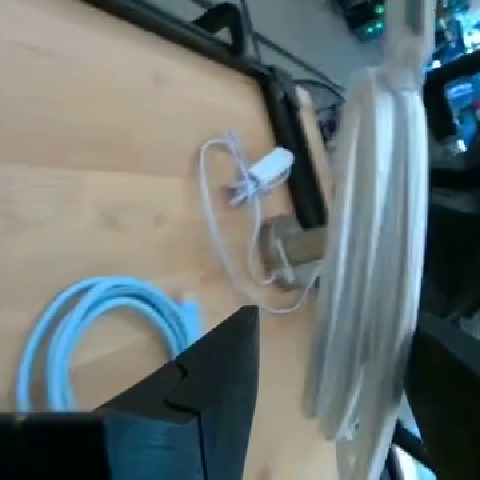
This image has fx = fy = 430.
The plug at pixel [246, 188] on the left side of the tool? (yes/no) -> yes
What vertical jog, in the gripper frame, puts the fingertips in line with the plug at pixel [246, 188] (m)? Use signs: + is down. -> 0.053
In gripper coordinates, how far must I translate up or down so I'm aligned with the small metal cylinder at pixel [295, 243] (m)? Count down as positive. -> 0.125
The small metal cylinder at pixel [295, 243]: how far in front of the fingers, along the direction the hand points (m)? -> 0.405
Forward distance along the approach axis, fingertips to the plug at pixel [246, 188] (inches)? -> 15.2
